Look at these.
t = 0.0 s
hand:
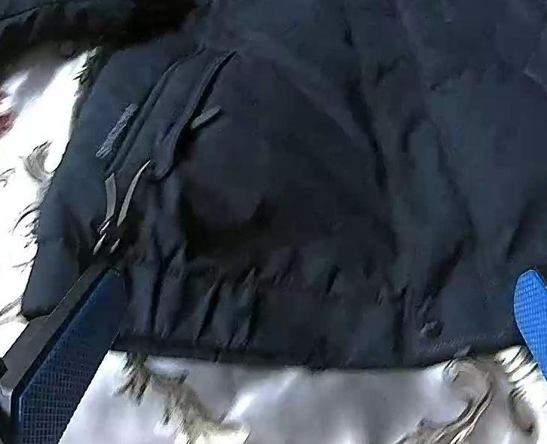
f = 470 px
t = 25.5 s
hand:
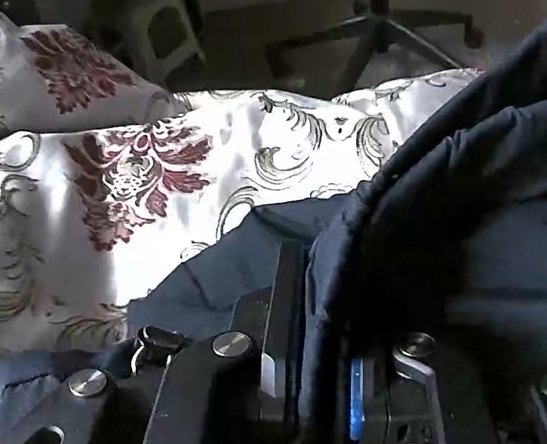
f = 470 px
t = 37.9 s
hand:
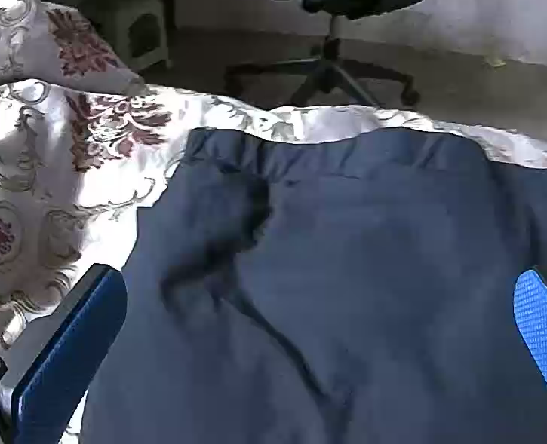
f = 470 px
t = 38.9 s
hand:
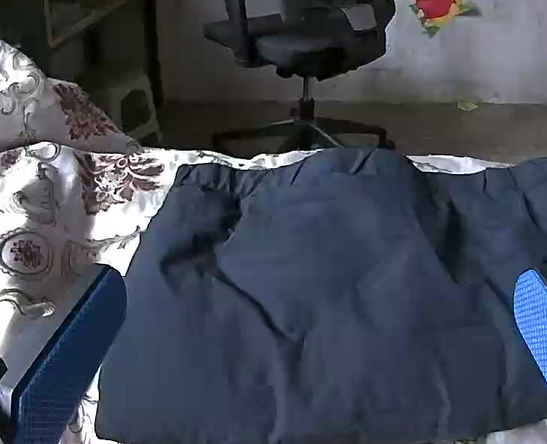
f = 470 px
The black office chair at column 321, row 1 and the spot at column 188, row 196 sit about eight hundred forty-one millimetres from each other.
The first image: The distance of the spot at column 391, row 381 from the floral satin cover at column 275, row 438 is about seventy millimetres.
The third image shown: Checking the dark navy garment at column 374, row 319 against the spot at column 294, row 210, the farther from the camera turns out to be the spot at column 294, row 210.
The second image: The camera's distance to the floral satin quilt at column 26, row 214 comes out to three hundred thirty-five millimetres.
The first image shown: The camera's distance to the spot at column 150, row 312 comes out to two hundred twenty-nine millimetres.
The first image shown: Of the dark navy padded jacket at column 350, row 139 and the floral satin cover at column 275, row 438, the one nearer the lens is the floral satin cover.
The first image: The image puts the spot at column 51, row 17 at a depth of three hundred sixty-seven millimetres.
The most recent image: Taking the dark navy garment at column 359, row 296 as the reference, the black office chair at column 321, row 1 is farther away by seven hundred eleven millimetres.
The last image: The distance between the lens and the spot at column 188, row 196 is four hundred thirty-six millimetres.
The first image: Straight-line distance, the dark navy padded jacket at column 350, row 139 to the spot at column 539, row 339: two hundred forty-five millimetres.
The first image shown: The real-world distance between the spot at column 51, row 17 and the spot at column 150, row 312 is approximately three hundred seven millimetres.
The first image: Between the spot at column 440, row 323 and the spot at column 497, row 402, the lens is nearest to the spot at column 497, row 402.
